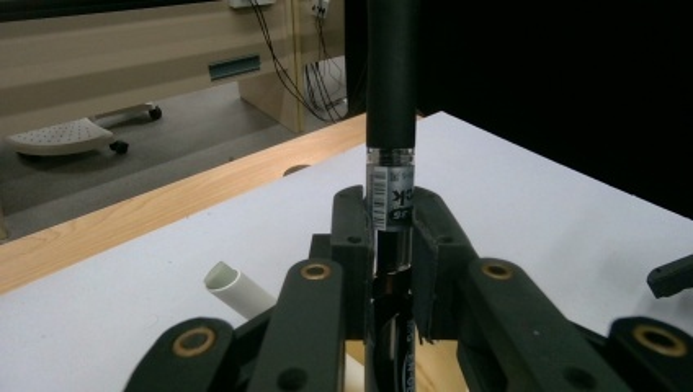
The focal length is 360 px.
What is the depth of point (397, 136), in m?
0.083
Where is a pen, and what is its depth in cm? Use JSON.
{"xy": [391, 93], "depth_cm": 8.1}
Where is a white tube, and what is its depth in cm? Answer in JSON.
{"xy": [229, 285], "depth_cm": 12.9}
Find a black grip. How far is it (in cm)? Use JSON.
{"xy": [391, 69], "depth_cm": 8.0}
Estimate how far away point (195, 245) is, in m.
0.322
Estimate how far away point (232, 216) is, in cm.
35.4
